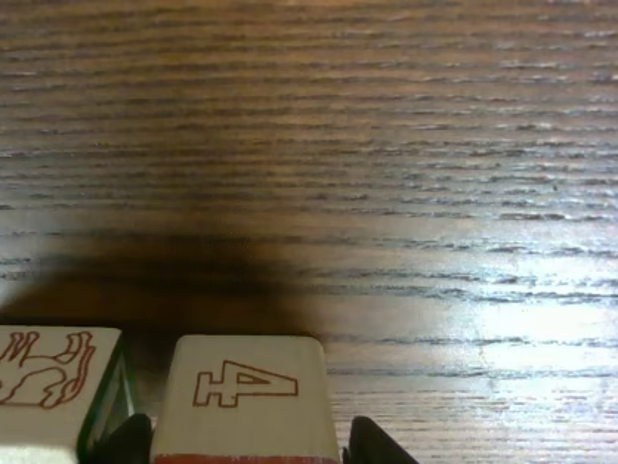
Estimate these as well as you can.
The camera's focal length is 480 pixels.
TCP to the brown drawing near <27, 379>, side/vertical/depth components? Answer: 3.9 centimetres left, 1.7 centimetres up and 0.3 centimetres back in the gripper frame.
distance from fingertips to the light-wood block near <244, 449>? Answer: I'd put it at 2.3 centimetres.
